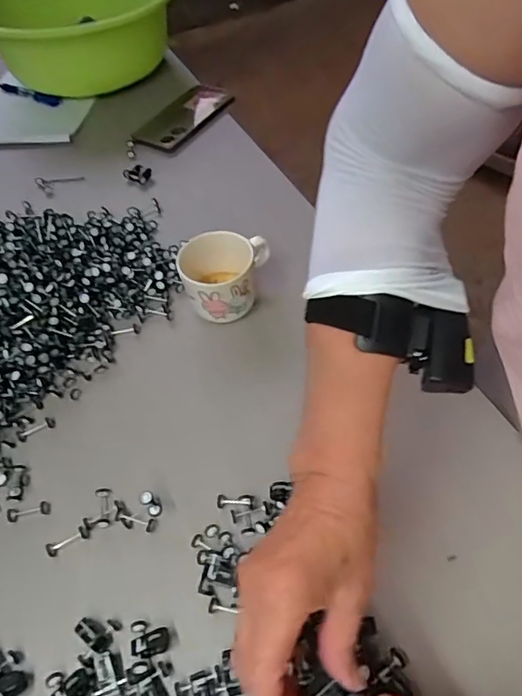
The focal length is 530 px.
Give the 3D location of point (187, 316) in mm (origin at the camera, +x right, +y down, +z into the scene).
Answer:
(-76, -33, 550)

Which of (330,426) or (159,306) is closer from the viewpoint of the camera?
(330,426)

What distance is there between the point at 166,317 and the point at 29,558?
24.7cm

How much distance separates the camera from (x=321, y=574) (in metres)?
0.27

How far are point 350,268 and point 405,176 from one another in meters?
0.06

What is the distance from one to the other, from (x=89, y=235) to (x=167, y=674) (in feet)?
1.34

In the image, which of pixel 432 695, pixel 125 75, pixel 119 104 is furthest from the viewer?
pixel 125 75

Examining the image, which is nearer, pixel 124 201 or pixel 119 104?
pixel 124 201

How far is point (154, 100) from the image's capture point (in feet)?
2.55

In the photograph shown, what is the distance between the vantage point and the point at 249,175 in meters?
0.67

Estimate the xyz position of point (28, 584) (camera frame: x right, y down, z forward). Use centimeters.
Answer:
(-17.5, 17.8, 40.6)

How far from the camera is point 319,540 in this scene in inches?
10.99

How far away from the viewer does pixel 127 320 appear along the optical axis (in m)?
0.55

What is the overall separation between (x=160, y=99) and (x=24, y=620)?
685 mm

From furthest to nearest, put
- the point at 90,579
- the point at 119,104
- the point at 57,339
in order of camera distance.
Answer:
the point at 119,104 > the point at 57,339 > the point at 90,579

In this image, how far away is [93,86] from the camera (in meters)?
0.88

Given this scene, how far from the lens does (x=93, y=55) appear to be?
77.8 cm

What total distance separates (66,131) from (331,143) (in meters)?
0.57

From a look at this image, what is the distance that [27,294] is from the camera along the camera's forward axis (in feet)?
1.63

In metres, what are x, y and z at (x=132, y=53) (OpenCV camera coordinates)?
(-0.200, -0.459, 0.820)

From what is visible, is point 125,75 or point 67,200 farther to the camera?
point 125,75

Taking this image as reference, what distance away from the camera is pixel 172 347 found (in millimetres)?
536

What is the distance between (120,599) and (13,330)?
255mm
